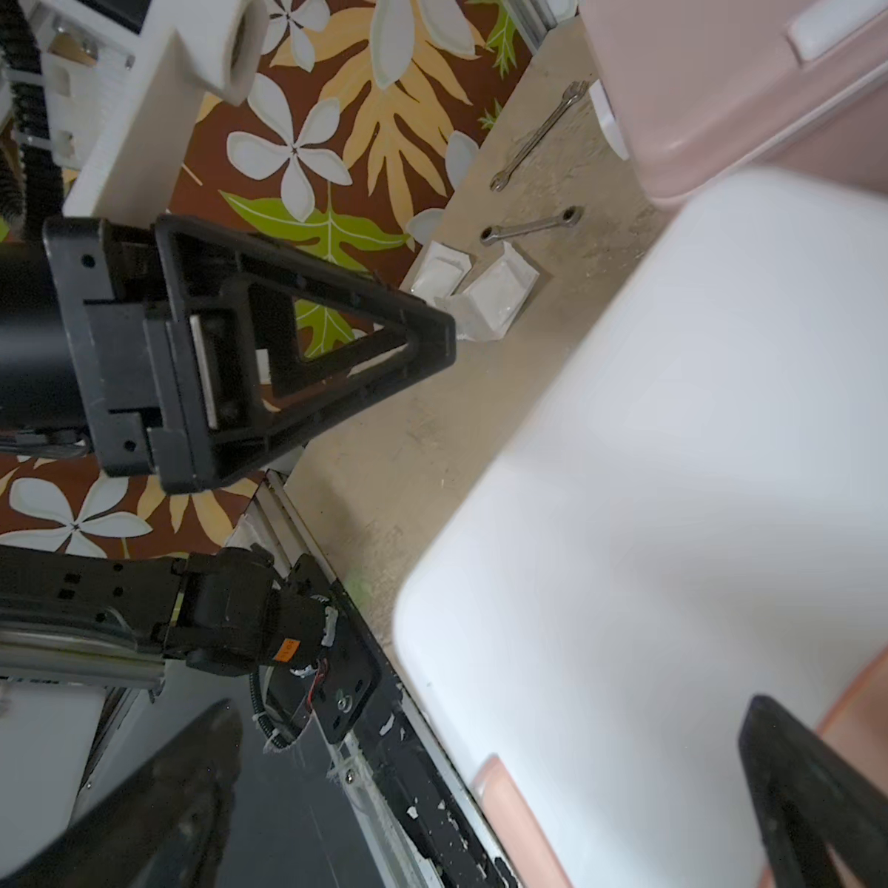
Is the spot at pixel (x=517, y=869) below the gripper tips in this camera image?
Yes.

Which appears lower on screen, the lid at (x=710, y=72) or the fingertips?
The fingertips.

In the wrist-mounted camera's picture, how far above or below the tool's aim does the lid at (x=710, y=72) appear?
5.0 inches up.

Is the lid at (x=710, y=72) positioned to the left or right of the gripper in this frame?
Right.

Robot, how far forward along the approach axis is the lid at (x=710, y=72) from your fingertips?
8.4 inches.

